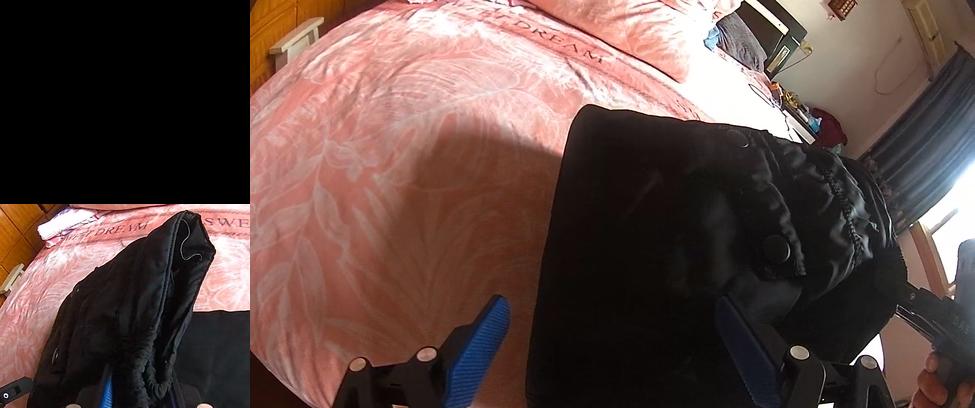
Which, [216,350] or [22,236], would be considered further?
[22,236]

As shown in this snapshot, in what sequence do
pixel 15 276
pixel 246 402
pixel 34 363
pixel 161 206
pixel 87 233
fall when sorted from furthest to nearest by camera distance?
pixel 15 276 → pixel 87 233 → pixel 161 206 → pixel 34 363 → pixel 246 402

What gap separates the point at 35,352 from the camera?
465 mm

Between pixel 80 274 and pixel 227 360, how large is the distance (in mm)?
471

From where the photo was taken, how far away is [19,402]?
1.268 ft

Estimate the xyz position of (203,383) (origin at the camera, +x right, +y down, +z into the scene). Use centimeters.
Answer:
(8.3, 8.2, 20.7)

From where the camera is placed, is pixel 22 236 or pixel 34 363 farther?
pixel 22 236

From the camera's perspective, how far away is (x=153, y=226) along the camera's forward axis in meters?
0.572

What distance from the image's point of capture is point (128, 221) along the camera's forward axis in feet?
2.182

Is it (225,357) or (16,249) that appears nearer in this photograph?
(225,357)

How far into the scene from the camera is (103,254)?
0.593 metres

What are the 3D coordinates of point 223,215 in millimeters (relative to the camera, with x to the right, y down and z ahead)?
(250, -237, 472)

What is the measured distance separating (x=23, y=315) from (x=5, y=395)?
467 mm

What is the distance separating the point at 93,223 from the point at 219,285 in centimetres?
61.9

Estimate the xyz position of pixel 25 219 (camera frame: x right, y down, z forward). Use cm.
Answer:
(-100.2, -86.3, 184.8)

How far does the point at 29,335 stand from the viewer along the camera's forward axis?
51.7cm

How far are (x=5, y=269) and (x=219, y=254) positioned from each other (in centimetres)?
183.8

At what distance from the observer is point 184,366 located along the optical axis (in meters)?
0.223

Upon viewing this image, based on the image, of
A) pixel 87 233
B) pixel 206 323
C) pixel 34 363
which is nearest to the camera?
pixel 206 323

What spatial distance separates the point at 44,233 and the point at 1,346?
0.513m

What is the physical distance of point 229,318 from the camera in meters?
0.230

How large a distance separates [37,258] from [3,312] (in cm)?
31.9

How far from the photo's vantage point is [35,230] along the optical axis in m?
1.950
